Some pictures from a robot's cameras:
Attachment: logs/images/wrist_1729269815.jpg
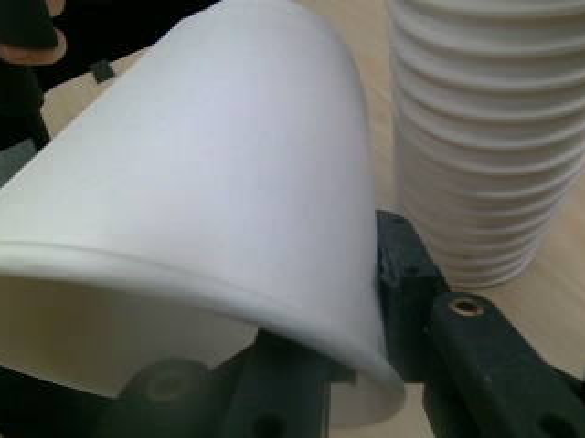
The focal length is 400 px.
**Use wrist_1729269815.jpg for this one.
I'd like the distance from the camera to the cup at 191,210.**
6.6 centimeters

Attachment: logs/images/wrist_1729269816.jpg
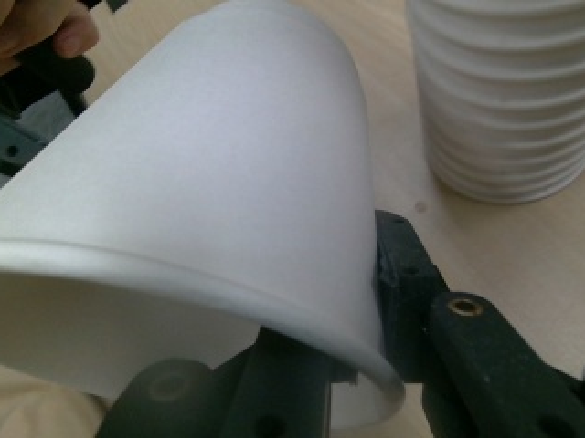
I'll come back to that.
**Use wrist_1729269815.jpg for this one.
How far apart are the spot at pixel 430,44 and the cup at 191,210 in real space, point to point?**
10.1 centimeters

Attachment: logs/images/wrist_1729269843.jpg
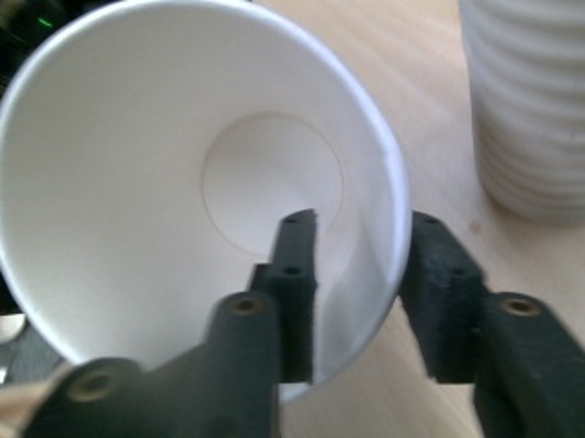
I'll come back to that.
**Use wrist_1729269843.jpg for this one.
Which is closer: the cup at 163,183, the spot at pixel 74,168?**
The spot at pixel 74,168

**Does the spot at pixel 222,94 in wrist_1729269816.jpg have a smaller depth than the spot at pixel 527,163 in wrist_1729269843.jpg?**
Yep

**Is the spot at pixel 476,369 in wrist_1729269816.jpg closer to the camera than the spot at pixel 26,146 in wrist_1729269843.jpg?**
Yep

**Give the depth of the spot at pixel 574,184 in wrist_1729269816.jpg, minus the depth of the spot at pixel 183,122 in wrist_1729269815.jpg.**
10.7 centimeters

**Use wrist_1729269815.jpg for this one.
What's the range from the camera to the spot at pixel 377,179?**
27.8 centimeters

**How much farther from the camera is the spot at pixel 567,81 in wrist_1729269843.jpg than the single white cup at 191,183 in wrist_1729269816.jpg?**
3.9 centimeters

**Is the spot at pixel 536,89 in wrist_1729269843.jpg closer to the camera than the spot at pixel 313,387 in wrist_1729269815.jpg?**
Nope

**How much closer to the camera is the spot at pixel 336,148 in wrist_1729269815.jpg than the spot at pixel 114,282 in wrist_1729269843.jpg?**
4.8 centimeters

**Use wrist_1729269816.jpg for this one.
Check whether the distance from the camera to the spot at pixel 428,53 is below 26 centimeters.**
Yep

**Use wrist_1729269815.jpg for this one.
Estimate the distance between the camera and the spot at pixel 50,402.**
22.8 centimeters

